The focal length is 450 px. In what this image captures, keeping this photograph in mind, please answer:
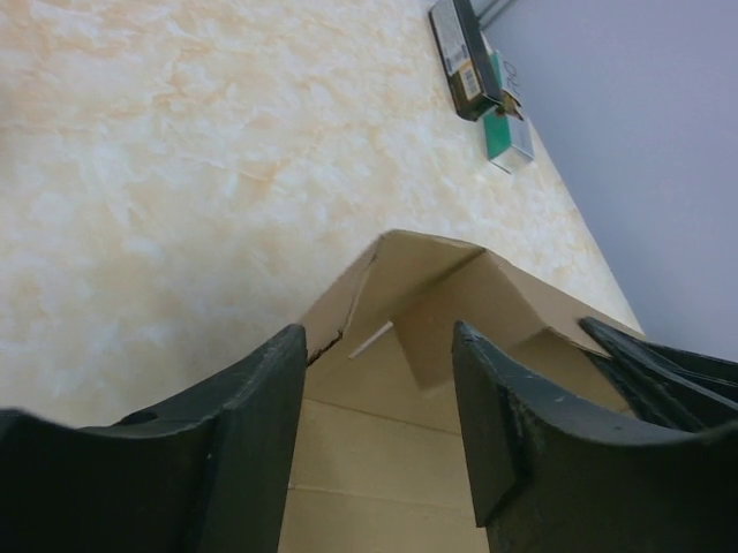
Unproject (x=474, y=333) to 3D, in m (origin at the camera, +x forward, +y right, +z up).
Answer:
(0.132, 0.029, -0.016)

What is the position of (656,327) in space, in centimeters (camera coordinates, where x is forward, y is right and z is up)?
(75.2, 47.5, -8.5)

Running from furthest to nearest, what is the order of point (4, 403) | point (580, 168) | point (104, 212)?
point (580, 168) → point (104, 212) → point (4, 403)

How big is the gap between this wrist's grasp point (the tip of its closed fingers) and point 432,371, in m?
0.081

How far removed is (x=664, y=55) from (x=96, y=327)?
78.4 cm

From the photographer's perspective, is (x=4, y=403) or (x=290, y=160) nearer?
(x=4, y=403)

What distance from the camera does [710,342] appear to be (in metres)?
0.704

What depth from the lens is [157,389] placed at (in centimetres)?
27.3

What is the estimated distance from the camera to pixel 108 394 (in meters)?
0.257

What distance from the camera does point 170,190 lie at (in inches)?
12.74

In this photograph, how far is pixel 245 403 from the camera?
0.276 ft

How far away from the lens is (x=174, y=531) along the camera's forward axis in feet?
0.205

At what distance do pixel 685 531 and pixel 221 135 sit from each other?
15.25 inches

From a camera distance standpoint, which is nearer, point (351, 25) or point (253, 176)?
point (253, 176)

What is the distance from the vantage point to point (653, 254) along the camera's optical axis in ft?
2.382

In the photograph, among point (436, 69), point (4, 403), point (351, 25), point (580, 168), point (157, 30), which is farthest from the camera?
point (580, 168)

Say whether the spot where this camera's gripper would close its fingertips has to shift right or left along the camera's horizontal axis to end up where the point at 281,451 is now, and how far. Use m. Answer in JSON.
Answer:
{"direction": "left", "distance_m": 0.025}

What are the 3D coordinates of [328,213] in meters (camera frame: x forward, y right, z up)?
(0.406, -0.042, 0.057)

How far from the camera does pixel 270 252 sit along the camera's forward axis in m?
0.356

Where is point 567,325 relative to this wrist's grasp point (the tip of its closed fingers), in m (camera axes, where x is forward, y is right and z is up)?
(0.055, 0.087, -0.003)

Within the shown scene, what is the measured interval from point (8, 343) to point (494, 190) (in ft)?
1.718

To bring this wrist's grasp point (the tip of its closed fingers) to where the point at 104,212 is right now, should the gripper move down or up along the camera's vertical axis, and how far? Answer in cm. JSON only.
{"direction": "up", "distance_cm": 6.1}

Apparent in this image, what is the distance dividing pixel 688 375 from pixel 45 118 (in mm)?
394

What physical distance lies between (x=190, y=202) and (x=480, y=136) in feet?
1.411

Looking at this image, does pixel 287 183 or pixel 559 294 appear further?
pixel 287 183

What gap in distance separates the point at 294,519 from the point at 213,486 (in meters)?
0.247

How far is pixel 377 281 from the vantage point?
210 millimetres
